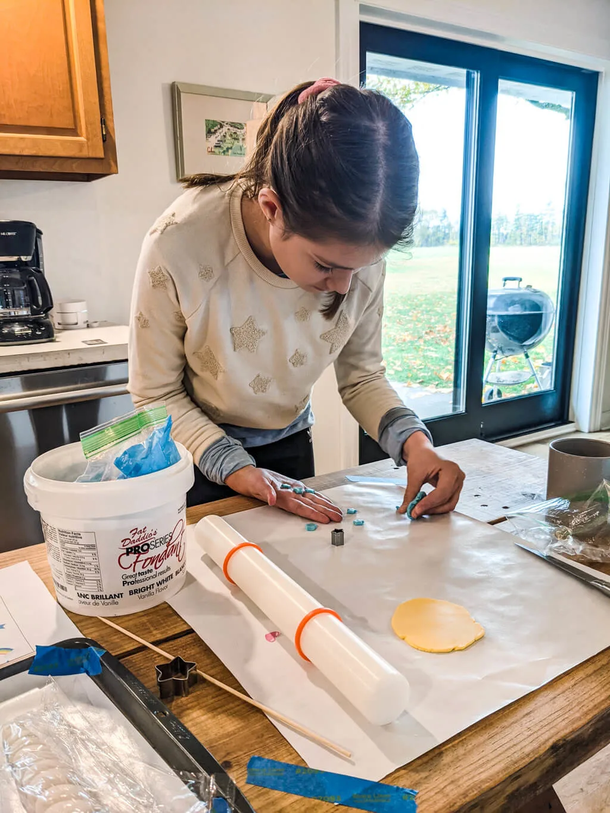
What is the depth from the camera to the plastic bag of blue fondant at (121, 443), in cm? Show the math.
Edge pixels: (76, 481), (180, 456)
Actual size parallel to the image plane ~ 11.1 cm
Apparent size = sqrt((180 - 76)**2 + (481 - 456)**2) = 107 px
Focal length ~ 610 px
Depth = focal length * actual size / apparent size = 610 * 11.1 / 107 = 63.3 cm
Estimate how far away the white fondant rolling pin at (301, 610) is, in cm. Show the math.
Edge pixels: (197, 523), (402, 713)
Actual size parallel to the image plane ~ 24.7 cm
Apparent size = sqrt((402 - 197)**2 + (713 - 523)**2) = 280 px
Depth = focal length * actual size / apparent size = 610 * 24.7 / 280 = 53.8 cm
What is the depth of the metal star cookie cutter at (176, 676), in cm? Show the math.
Edge pixels: (173, 657), (173, 700)
Actual size parallel to the image plane ~ 3.7 cm
Apparent size = 700 - 657 = 43 px
Depth = focal length * actual size / apparent size = 610 * 3.7 / 43 = 52.5 cm
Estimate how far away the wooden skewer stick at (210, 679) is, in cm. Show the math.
Edge pixels: (99, 618), (351, 757)
Actual size parallel to the image plane ~ 23.0 cm
Apparent size = sqrt((351 - 99)**2 + (757 - 618)**2) = 288 px
Depth = focal length * actual size / apparent size = 610 * 23.0 / 288 = 48.7 cm
